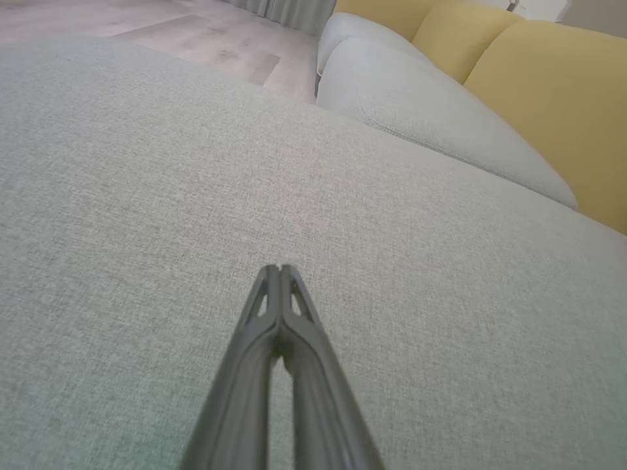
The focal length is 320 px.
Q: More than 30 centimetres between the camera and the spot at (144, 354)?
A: No.
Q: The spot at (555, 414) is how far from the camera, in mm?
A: About 186 millimetres.
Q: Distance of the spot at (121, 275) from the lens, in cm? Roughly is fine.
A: About 14 centimetres.
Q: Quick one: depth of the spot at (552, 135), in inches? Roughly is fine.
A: About 37 inches.
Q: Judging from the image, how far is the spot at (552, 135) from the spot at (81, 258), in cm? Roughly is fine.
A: About 114 centimetres.
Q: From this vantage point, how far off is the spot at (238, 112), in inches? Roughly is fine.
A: About 12 inches.
